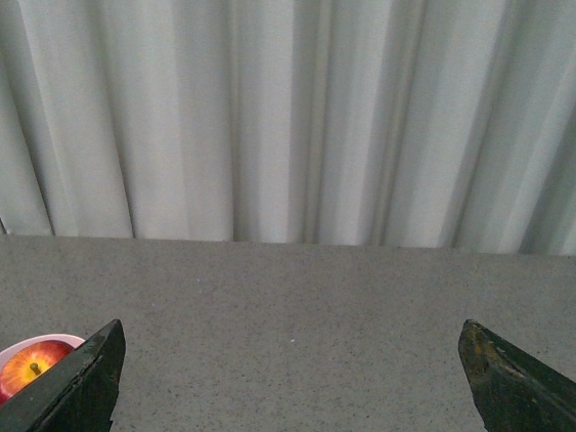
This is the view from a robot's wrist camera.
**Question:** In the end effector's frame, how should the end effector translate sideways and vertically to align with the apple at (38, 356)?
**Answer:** Left 20.2 centimeters / down 20.7 centimeters.

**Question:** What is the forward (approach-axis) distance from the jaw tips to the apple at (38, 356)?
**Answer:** 18.8 centimeters.

